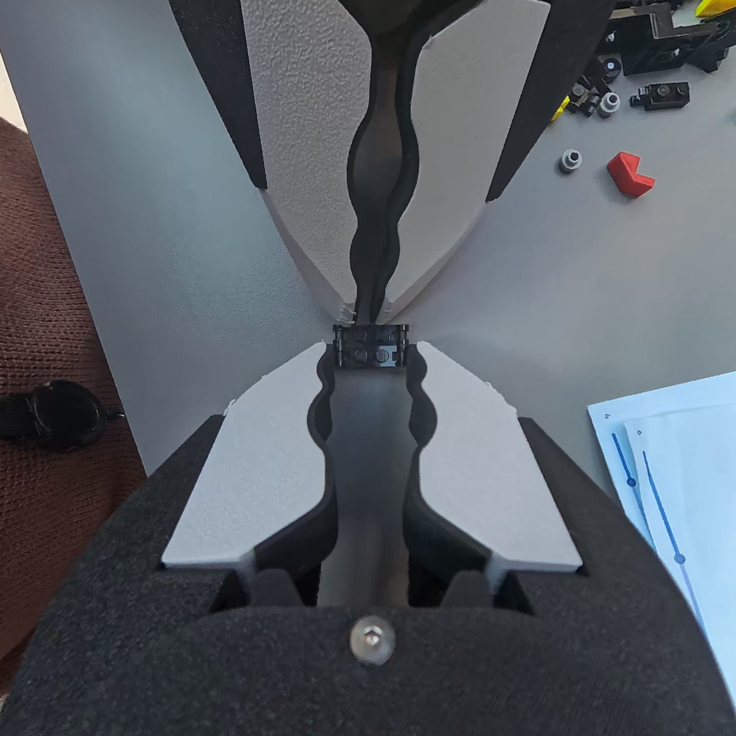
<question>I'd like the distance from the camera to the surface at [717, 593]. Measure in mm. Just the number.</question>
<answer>125</answer>
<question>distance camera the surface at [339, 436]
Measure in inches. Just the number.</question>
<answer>6</answer>
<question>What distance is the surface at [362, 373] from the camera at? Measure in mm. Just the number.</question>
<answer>149</answer>
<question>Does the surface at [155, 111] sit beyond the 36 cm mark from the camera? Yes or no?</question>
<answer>No</answer>
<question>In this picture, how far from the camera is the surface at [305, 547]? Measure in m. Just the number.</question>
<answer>0.07</answer>
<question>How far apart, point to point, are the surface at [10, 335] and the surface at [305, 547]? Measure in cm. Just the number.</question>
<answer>17</answer>
